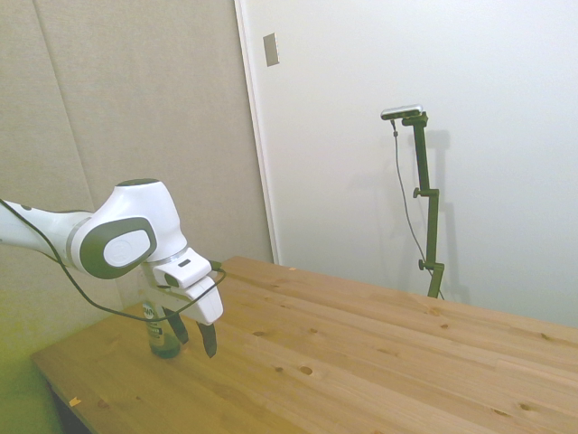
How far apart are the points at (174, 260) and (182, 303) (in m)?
0.083
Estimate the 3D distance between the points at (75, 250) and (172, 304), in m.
0.207
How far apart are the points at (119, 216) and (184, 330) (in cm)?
30.6
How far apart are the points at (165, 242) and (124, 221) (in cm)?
8.4
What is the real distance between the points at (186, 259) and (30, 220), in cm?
23.5
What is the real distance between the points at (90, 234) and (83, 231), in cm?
1.8
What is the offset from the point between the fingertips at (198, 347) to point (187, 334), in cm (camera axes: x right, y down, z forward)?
-2.9, -1.7, 2.5
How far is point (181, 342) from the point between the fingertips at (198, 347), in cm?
4.2
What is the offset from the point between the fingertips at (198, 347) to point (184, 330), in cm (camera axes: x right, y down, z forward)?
-3.3, -2.8, 2.0
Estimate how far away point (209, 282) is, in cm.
60.5
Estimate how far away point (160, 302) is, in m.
0.692
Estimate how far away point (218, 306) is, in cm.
61.1
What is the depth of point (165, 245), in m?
0.594
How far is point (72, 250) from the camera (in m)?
0.517
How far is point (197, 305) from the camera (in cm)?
58.8
